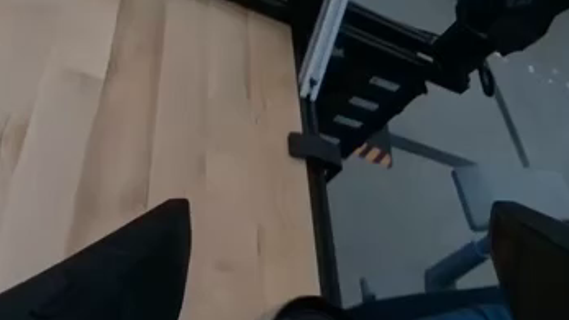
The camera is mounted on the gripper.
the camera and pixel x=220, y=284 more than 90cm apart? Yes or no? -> No.
